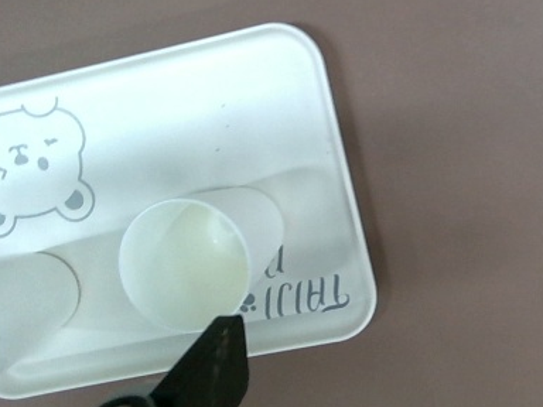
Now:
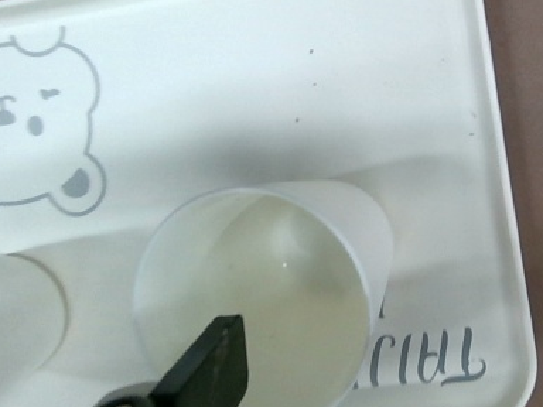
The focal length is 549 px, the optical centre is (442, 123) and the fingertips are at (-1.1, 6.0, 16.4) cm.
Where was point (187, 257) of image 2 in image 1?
[149, 241]
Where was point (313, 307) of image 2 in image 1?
[234, 268]
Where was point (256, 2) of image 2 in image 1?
[184, 76]
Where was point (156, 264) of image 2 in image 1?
[130, 250]
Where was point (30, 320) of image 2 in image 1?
[54, 295]
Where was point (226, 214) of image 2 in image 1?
[172, 214]
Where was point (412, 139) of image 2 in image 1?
[290, 157]
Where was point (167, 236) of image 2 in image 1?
[135, 231]
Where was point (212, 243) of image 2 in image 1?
[164, 233]
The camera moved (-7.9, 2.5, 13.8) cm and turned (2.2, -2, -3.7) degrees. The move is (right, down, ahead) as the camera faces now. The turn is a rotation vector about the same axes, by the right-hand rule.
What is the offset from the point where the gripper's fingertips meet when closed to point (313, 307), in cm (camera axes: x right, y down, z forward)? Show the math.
Match in image 1: (234, 268)
Lens distortion: small
With the camera's turn undone = (234, 268) rotated by (-2.2, 2, 3.7) degrees = (244, 276)
Parallax in x = 244 - 313 = -69 px
Pixels from centre = 244 - 442 = -198 px
Depth = (focal length * move right - pixels from centre * move ahead) / parallax = (549 * (-7.9) - (-198) * 13.8) / (-69) = (-4337.1 - (-2732.4)) / (-69) = -1604.7 / (-69) = 23.3 cm
Right of the camera = (x - centre x) * depth / focal length = (313 - 442) * 23.3 / 549 = -5.5 cm
Down from the camera = (y - centre y) * depth / focal length = (307 - 123) * 23.3 / 549 = 7.8 cm
Offset = (right, down, depth) - fingertips = (-5.5, 7.8, 23.3) - (-1.1, 6.0, 16.4) = (-4.4, 1.8, 6.9) cm
Between the fingers? no
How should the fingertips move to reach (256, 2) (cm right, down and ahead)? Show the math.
Match in image 1: (184, 76)
Lens distortion: small
With the camera's turn undone = (184, 76) rotated by (-2.2, 2, 3.7) degrees = (211, 82)
Parallax in y = 82 - 2 = 80 px
Pixels from centre = 82 - 123 = -41 px
Depth = (focal length * move down - pixels from centre * move ahead) / parallax = (549 * 2.5 - (-41) * 13.8) / 80 = (1372.5 - (-565.8)) / 80 = 1938.3 / 80 = 24.2 cm
Right of the camera = (x - centre x) * depth / focal length = (256 - 442) * 24.2 / 549 = -8.2 cm
Down from the camera = (y - centre y) * depth / focal length = (2 - 123) * 24.2 / 549 = -5.3 cm
Offset = (right, down, depth) - fingertips = (-8.2, -5.3, 24.2) - (-1.1, 6.0, 16.4) = (-7.1, -11.3, 7.8) cm
Between the fingers? no
